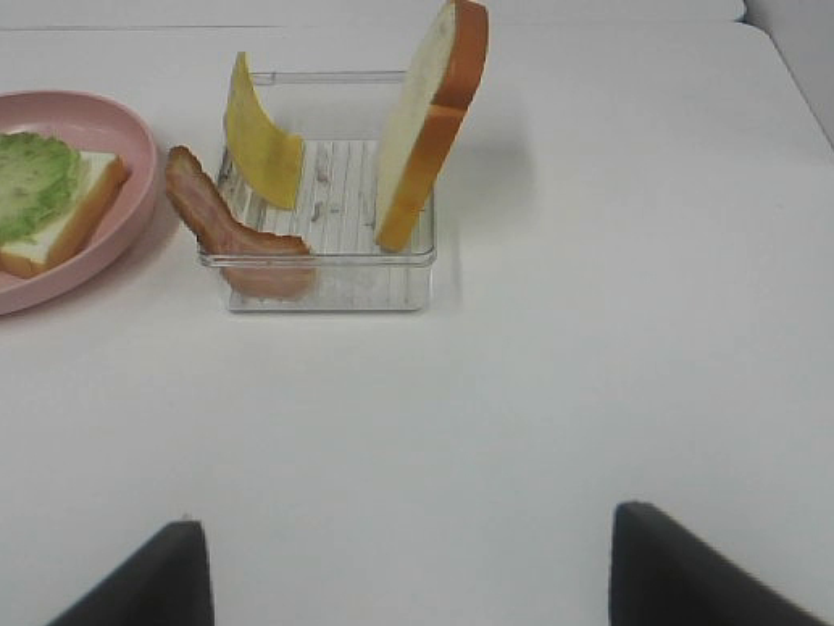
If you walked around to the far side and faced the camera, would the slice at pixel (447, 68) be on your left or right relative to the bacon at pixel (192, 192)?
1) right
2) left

2

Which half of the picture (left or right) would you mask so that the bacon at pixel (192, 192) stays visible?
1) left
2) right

2

